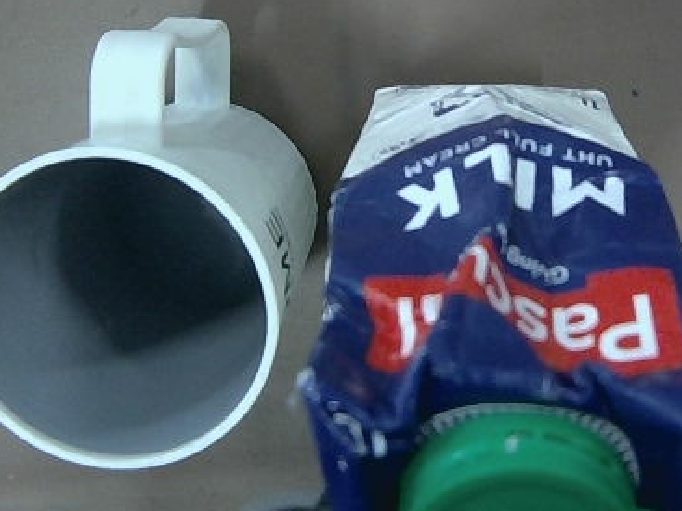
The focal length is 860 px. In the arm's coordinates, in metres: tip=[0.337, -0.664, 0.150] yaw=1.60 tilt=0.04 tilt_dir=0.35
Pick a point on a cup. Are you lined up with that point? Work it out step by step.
Cup: at (121, 275)
Spot straight below the gripper: (472, 247)
Offset right in the picture ≈ -0.114 m
Offset up in the picture ≈ -0.002 m
Picture right, in the arm's axes = (cos(yaw), sin(yaw)) = (cos(1.60), sin(1.60)) = (-0.029, 1.000)
Picture up, in the arm's axes = (-sin(yaw), cos(yaw)) = (-1.000, -0.029)
Move = offset right × picture right + offset up × picture up = -0.114 × (-0.029, 1.000) + (-0.002) × (-1.000, -0.029) = (0.005, -0.114) m
New position = tip + move = (0.337, -0.664) + (0.005, -0.114) = (0.342, -0.778) m
Length of the move = √(0.005² + (-0.114)²) = 0.114 m
Lined up (within 0.02 m)? 0.114 ≥ 0.02, so no
